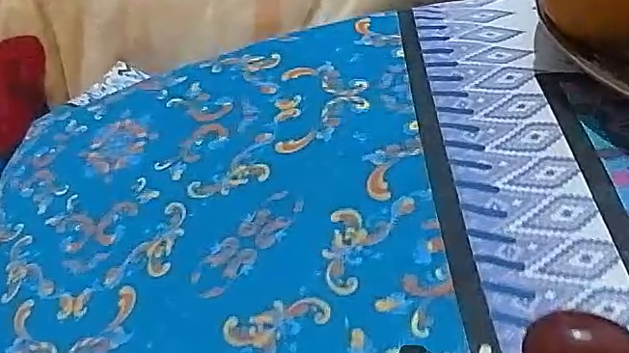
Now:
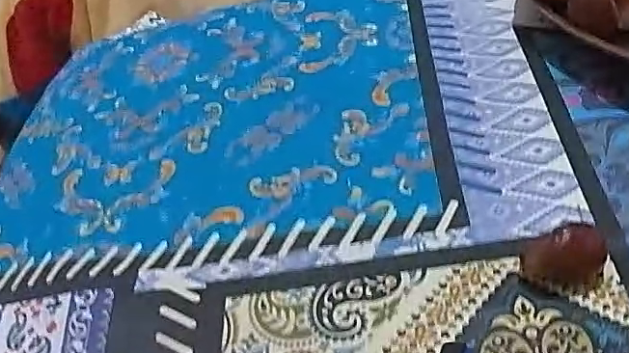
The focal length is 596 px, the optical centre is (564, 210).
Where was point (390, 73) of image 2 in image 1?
[387, 151]
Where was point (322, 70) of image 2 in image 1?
[304, 150]
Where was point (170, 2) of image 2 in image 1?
[142, 47]
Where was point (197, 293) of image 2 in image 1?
out of view
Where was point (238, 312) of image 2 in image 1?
out of view
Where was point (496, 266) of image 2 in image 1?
out of view
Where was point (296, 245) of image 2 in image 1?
out of view
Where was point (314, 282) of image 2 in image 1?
out of view
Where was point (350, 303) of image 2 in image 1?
out of view
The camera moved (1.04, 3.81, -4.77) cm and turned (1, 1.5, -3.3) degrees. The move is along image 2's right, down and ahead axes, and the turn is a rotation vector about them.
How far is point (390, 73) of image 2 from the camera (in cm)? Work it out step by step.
Same point in image 1: (387, 151)
Lens distortion: too large to triangulate
Estimated depth ≈ 24.0 cm
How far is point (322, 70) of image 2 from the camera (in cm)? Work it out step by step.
Same point in image 1: (304, 150)
Lens distortion: too large to triangulate
Estimated depth ≈ 23.8 cm
